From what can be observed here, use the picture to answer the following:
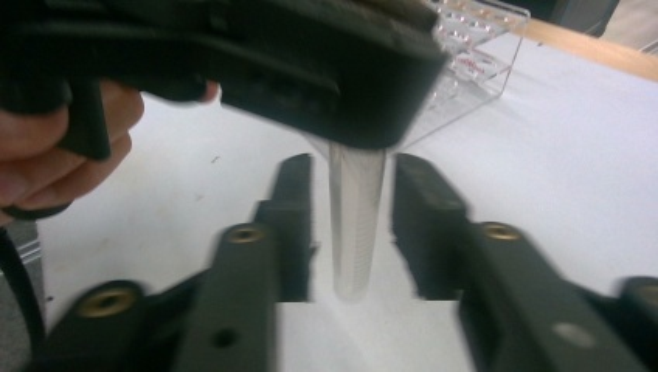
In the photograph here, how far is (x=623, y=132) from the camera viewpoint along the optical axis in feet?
0.868

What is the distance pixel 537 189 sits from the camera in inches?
9.10

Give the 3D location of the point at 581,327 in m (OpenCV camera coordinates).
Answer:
(0.038, 0.021, 0.050)

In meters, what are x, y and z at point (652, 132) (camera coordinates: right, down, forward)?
(0.253, -0.042, 0.262)

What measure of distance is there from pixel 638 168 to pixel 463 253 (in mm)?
253

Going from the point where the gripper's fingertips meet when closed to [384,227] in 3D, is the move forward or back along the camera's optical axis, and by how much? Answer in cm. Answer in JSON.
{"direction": "forward", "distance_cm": 10.6}

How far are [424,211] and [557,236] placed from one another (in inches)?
6.82

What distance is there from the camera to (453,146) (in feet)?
0.875

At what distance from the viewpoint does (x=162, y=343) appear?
61 millimetres

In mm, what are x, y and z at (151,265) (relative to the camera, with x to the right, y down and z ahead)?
(-111, 50, 210)

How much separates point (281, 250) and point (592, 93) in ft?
1.139

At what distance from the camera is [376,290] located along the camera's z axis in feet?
0.621

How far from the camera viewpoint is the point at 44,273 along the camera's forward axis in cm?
21.2

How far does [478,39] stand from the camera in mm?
241

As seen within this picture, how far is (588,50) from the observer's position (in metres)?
0.389

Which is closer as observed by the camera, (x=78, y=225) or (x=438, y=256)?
(x=438, y=256)

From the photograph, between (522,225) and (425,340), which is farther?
(522,225)

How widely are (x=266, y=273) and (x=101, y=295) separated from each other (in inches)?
1.21

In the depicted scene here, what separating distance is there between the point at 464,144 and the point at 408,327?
15.5cm

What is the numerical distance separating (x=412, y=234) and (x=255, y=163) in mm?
198

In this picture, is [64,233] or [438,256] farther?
[64,233]

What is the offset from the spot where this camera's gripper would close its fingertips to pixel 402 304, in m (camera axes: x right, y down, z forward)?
(0.032, 0.058, 0.071)

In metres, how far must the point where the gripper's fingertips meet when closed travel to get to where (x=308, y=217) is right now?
0.033

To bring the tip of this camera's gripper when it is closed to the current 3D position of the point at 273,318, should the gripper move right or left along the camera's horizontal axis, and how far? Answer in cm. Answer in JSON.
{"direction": "left", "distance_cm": 1.8}

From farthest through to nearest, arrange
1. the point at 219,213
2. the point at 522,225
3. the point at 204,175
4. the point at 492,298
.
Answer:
1. the point at 204,175
2. the point at 219,213
3. the point at 522,225
4. the point at 492,298

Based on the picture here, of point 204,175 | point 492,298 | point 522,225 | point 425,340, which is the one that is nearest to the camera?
point 492,298

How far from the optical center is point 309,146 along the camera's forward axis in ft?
0.914
